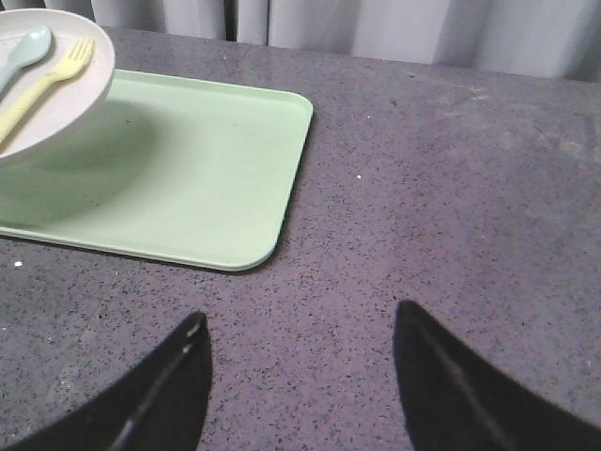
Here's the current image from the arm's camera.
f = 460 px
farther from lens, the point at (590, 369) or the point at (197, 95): the point at (197, 95)
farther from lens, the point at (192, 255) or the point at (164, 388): the point at (192, 255)
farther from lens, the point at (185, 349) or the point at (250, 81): the point at (250, 81)
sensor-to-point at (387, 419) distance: 0.289 meters
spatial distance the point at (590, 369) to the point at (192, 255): 0.299 meters
